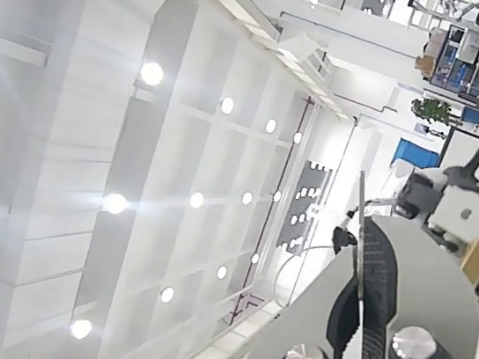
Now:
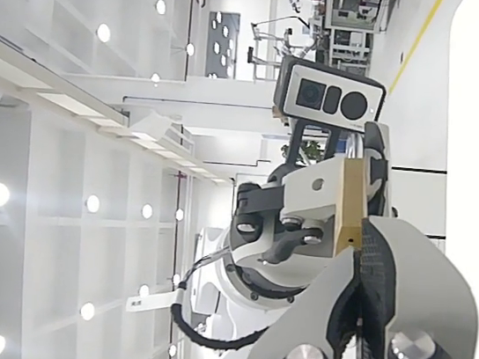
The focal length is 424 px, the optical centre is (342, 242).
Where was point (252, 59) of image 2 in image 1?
[412, 3]
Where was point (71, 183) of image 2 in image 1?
[215, 81]
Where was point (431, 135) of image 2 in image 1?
out of view
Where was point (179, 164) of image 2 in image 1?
[311, 90]
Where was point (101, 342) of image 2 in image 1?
[198, 234]
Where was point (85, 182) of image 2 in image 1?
[226, 84]
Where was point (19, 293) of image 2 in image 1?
[145, 169]
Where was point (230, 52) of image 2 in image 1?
out of view
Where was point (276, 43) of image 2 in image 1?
out of view
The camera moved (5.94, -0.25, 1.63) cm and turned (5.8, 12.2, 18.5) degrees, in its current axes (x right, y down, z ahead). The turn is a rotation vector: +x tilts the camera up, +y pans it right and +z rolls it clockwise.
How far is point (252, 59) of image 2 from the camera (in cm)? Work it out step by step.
Same point in image 1: (412, 3)
Lens distortion: small
Corrected for the turn = (412, 3) rotated by (-5.8, -12.2, -18.5) degrees = (252, 60)
Parallax in y = 60 - 59 = 1 px, too small to triangulate
Depth by eye ≈ 643.2 cm
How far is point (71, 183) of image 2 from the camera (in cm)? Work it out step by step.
Same point in image 1: (215, 81)
Lens distortion: too large to triangulate
Depth by eye ≈ 446.8 cm
